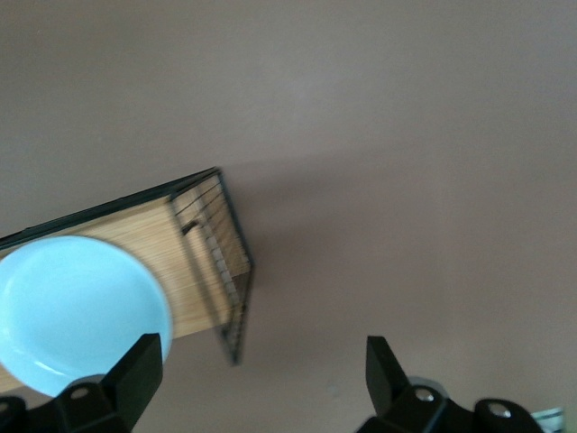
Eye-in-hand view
Which sits in front relative to the camera, the pale blue plate located at (x=76, y=312) or the surface at (x=97, y=161)?
the pale blue plate located at (x=76, y=312)
Is the surface at (x=205, y=382) further back in the scene than the surface at (x=279, y=21)? True or false?
true
i need the depth for the surface at (x=85, y=200)
Give it in millimeters.
501 millimeters
please estimate depth for the surface at (x=358, y=86)
Give it in millimeters.
480 millimeters
Roughly how far is the surface at (x=324, y=23) from the pale blue plate located at (x=76, y=312) in the actual scene (millimeters)?
459 millimeters
What's the camera's distance to the surface at (x=297, y=28) (millimeters)?
460 millimeters
What distance separates the surface at (x=324, y=23) from the camera (millimeters)?
460 millimeters
